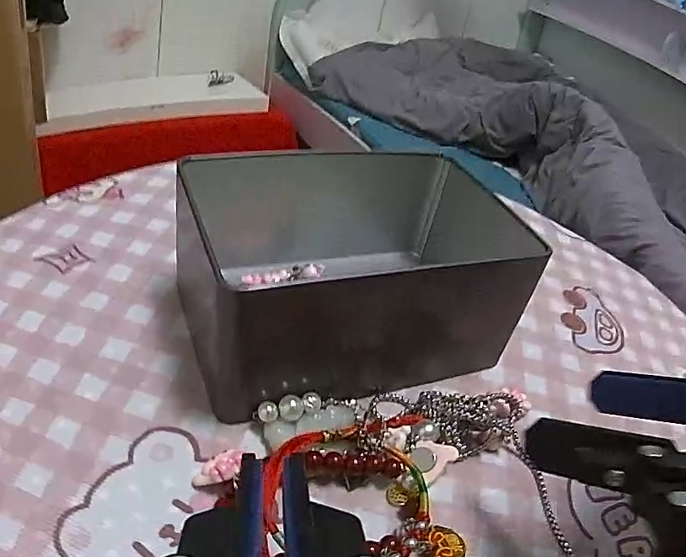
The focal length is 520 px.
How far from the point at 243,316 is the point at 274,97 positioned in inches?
64.44

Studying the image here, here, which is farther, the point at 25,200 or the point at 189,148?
the point at 189,148

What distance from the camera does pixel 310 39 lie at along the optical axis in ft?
5.024

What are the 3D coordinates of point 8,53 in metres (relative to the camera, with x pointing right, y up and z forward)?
(-0.553, 0.412, 0.703)

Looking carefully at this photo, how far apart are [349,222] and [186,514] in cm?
17.0

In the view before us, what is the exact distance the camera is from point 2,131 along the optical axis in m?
0.784

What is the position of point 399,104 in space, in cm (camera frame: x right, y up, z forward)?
(15.6, 45.6, 130.7)

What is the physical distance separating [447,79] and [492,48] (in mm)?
359

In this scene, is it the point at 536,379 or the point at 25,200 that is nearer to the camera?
the point at 536,379

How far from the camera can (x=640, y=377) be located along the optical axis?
0.192m

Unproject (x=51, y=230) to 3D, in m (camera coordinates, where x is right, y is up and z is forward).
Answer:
(-0.165, 0.031, 0.265)

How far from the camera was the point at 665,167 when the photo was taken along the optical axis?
115.8cm

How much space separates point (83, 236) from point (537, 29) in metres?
2.312

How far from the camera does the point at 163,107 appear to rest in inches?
51.52

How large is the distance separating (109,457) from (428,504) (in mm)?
118

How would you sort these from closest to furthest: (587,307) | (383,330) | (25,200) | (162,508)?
(162,508), (383,330), (587,307), (25,200)

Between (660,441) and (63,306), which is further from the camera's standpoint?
(63,306)

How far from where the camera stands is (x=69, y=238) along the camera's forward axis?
0.261 meters

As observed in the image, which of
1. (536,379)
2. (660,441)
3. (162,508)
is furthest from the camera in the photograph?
(536,379)

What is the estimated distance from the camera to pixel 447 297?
19.5 centimetres

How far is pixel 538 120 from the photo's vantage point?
113.2cm

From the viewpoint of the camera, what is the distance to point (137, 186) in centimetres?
31.5

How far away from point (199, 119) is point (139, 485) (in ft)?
4.330
